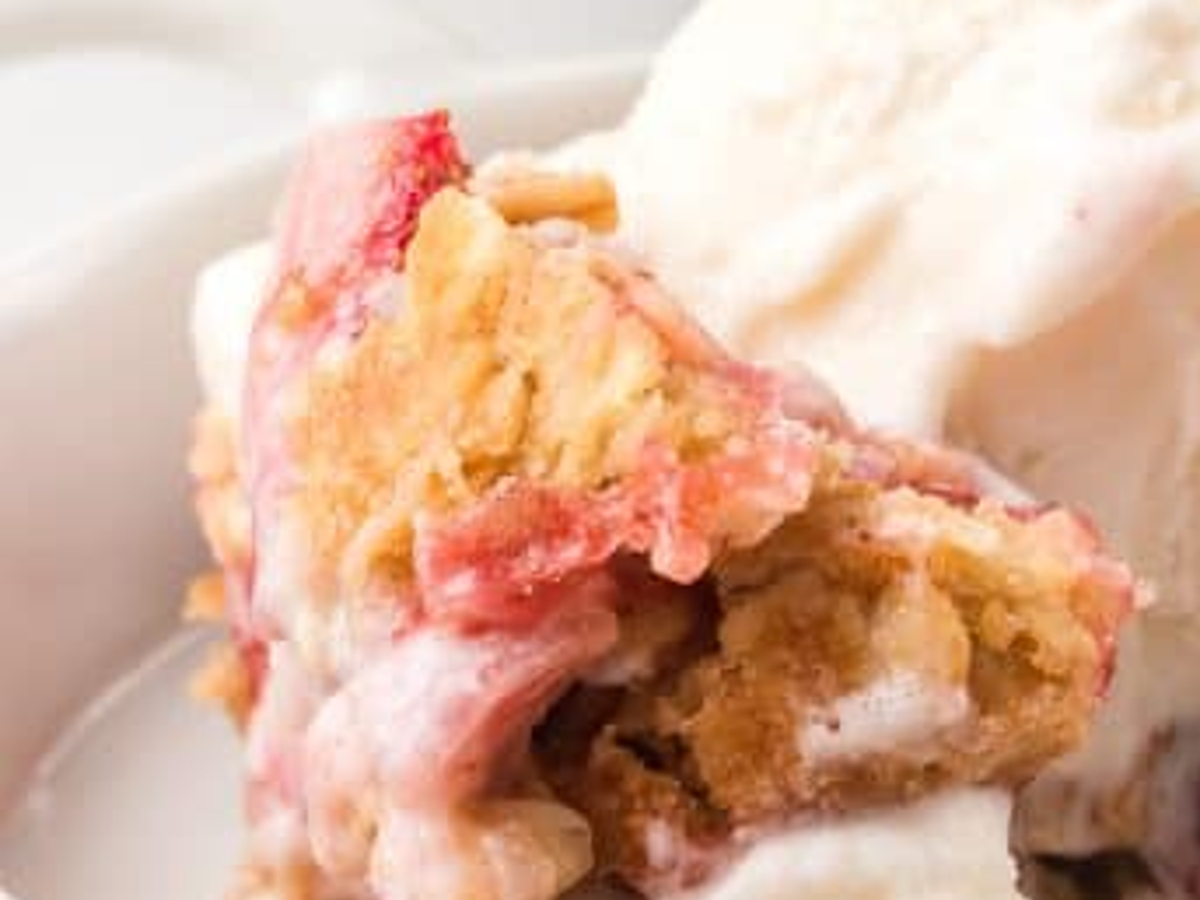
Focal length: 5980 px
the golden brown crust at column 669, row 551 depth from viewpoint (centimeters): 37
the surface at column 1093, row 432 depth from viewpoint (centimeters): 42
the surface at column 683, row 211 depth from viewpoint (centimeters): 43
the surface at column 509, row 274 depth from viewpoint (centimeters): 39
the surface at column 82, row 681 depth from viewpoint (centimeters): 50
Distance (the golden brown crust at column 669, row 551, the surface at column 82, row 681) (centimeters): 14
